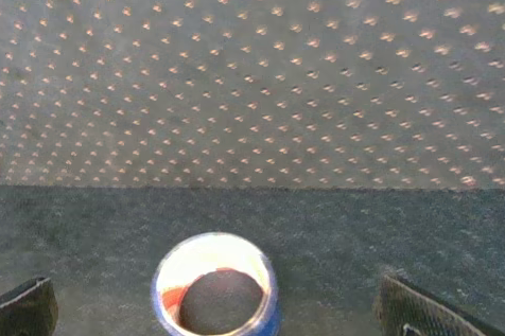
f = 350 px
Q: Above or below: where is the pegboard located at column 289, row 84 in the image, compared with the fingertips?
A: above
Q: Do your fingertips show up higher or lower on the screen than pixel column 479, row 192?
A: lower
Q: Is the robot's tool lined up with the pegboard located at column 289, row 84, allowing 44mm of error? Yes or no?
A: no
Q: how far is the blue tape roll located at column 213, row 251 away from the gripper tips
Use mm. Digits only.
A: 193
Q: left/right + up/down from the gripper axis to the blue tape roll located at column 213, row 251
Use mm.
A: 5 left, 119 down
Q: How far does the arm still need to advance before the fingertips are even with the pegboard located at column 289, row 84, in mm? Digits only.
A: 213
